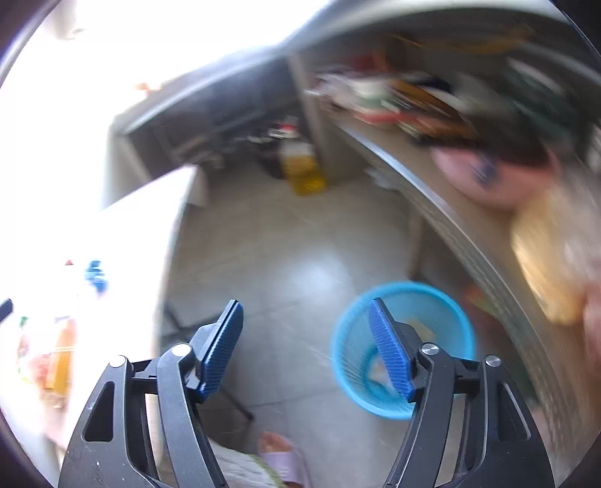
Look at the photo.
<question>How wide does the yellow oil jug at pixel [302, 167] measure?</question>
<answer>roughly 16.8 cm</answer>
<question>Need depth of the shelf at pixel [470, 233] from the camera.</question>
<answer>Looks like 27.2 cm.</answer>
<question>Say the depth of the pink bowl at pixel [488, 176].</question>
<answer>That's 19.4 cm.</answer>
